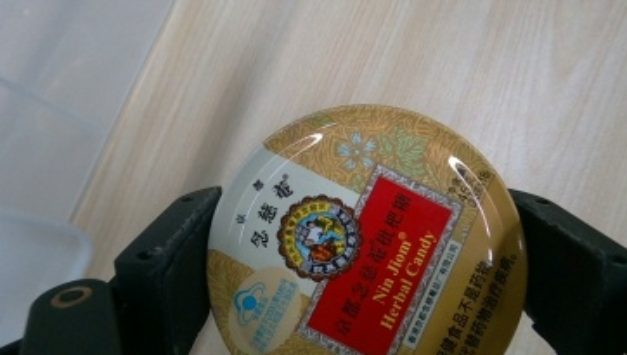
* **the round gold candy tin @ [366, 239] depth value:** 7.7 cm
* **distance from camera to pixel [286, 2]:** 16.0 cm
* **pixel [413, 253] camera range:** 7.7 cm
* **depth reading for pixel [208, 135]:** 15.0 cm
* **depth to pixel [217, 9]:** 15.9 cm
* **closer to viewer pixel [146, 30] vs pixel [497, 189]:** Pixel [497, 189]
* **the round gold candy tin @ [366, 239] to pixel [217, 9] dist:** 12.7 cm
